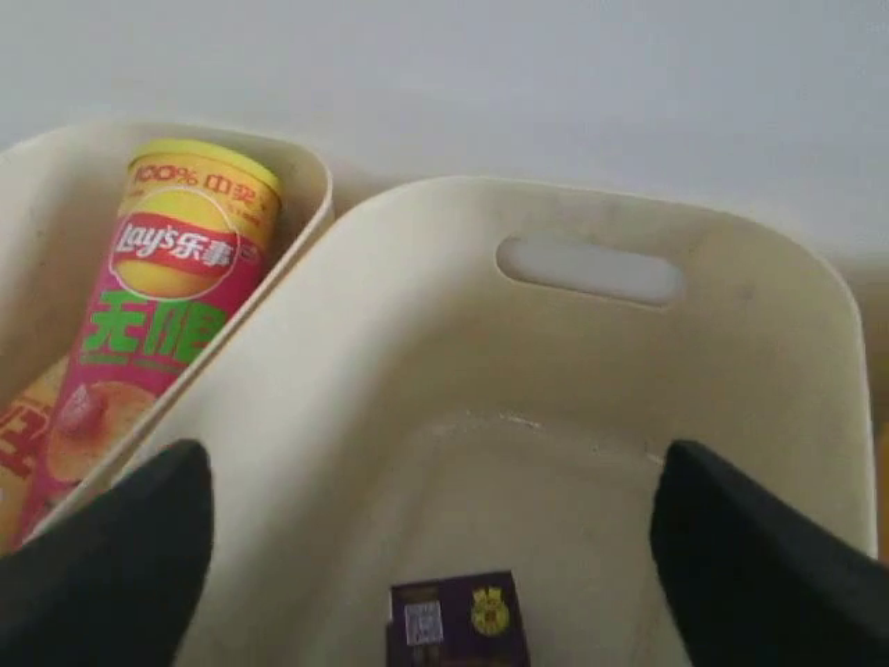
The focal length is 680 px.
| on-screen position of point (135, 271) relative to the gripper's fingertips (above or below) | above |
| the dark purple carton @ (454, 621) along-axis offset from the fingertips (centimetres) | 9.2 |
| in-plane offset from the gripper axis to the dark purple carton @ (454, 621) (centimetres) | 0.6 right, 12.2 down |
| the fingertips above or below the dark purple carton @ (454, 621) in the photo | above |
